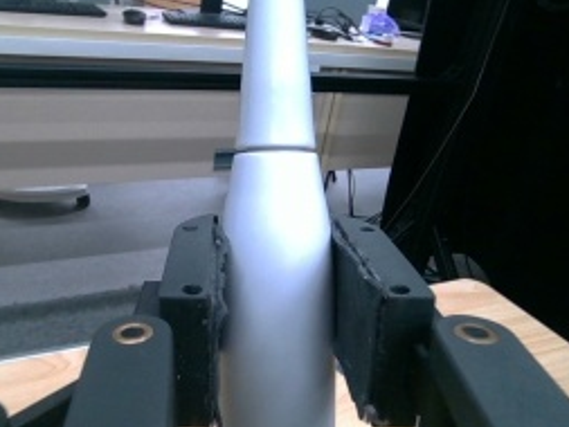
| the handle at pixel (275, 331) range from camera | 92 millimetres |
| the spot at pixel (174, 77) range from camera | 945 millimetres |
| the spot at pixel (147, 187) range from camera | 1967 millimetres |
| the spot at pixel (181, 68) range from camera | 988 millimetres |
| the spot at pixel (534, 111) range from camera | 1354 millimetres |
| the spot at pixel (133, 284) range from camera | 1387 millimetres |
